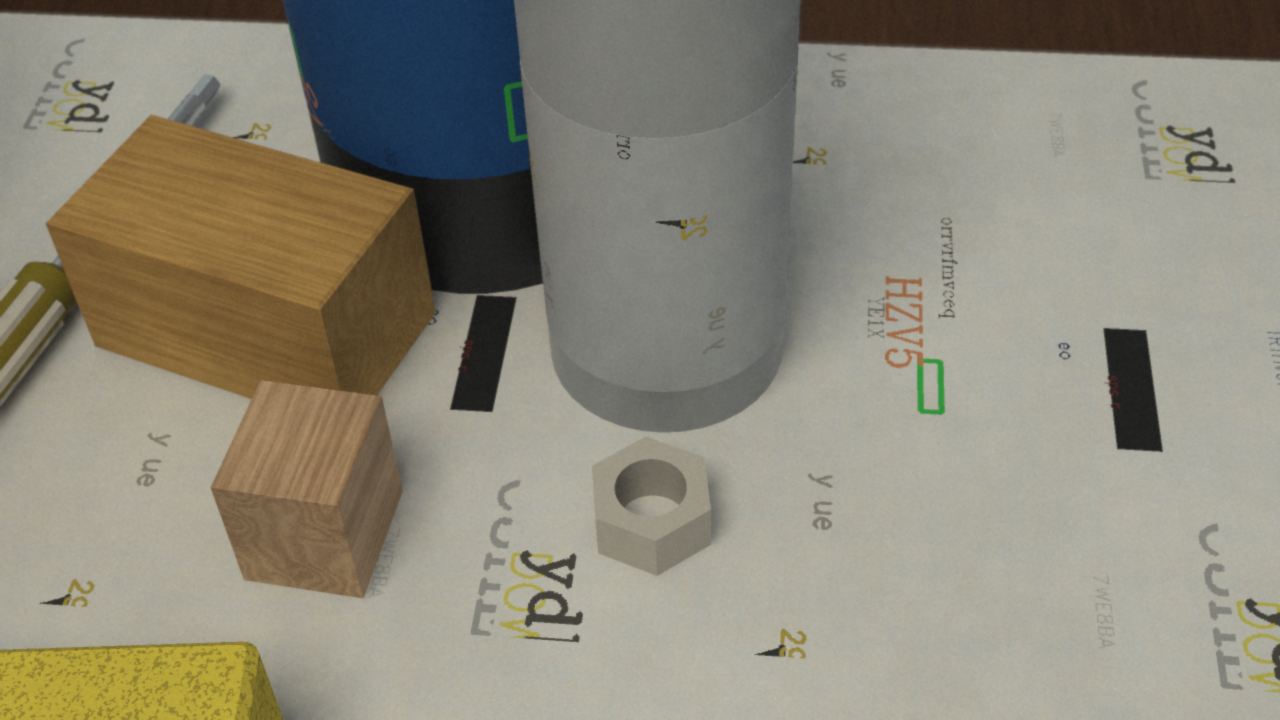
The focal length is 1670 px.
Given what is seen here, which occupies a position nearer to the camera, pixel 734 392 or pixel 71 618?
pixel 71 618

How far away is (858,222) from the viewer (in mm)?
448

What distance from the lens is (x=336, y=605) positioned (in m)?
0.370

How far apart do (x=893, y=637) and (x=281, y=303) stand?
15.5 centimetres

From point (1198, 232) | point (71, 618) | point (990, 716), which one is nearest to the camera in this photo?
point (990, 716)

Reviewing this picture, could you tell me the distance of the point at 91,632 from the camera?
36.8cm

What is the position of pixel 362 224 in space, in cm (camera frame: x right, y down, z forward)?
(-6.5, -3.2, 38.8)

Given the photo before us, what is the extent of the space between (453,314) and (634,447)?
7.5cm

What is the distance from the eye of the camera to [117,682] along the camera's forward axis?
0.312m

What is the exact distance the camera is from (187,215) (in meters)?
0.392

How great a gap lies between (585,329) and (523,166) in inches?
1.90

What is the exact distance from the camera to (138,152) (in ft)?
1.338

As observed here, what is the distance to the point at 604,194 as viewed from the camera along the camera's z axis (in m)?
0.347

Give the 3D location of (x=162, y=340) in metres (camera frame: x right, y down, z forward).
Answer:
(-0.117, -0.005, 0.409)

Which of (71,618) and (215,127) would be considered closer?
(71,618)

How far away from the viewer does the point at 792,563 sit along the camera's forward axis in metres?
0.374

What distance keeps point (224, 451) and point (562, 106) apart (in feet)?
0.424
